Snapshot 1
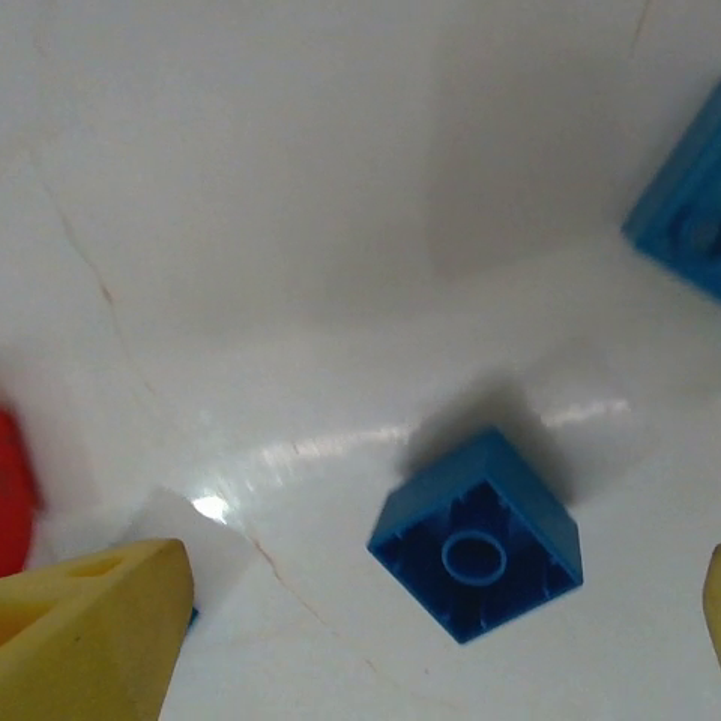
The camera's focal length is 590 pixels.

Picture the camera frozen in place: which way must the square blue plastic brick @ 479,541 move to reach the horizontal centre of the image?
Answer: left
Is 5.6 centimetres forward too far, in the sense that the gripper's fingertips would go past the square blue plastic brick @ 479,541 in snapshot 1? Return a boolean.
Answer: true
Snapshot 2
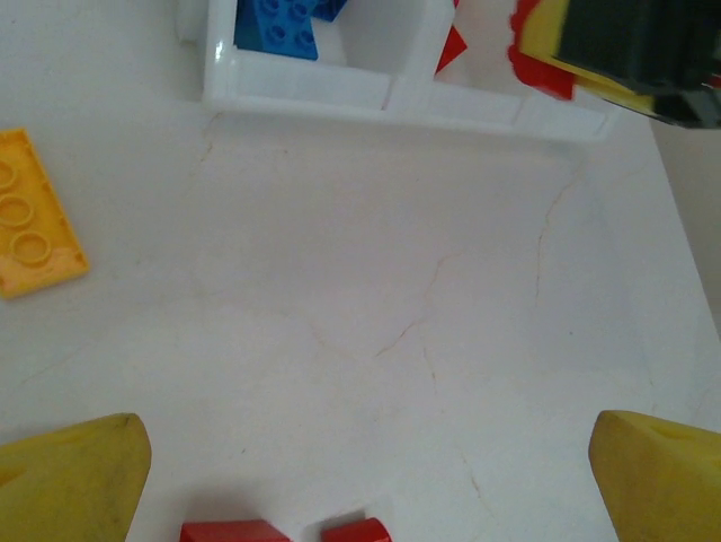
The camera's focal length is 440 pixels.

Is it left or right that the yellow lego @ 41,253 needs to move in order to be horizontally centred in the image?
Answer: right
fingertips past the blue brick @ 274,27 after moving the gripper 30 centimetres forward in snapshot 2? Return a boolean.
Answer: true
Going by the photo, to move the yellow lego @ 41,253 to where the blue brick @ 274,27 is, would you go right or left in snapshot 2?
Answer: right
